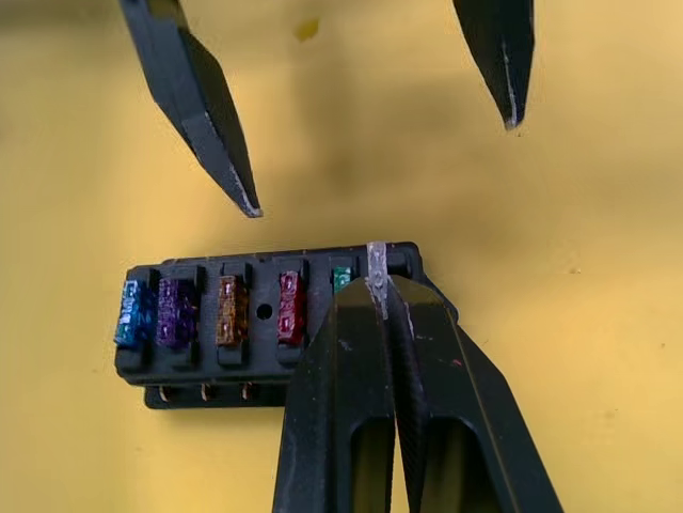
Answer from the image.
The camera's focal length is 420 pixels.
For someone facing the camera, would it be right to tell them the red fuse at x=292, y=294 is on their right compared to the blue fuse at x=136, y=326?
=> no
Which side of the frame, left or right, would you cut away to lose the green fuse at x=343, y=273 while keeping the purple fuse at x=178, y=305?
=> right
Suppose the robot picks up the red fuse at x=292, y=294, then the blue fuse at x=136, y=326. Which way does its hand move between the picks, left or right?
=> left
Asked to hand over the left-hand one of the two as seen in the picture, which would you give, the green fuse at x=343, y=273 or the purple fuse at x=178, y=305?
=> the purple fuse
